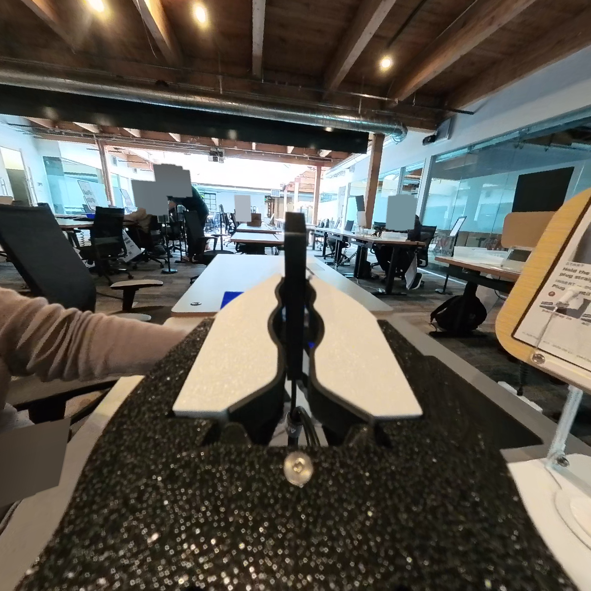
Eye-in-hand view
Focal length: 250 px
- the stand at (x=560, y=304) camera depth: 304 mm
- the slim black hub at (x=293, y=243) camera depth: 110 mm
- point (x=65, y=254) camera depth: 1066 mm
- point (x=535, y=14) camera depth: 2918 mm
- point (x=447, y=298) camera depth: 3650 mm
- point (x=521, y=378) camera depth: 1517 mm
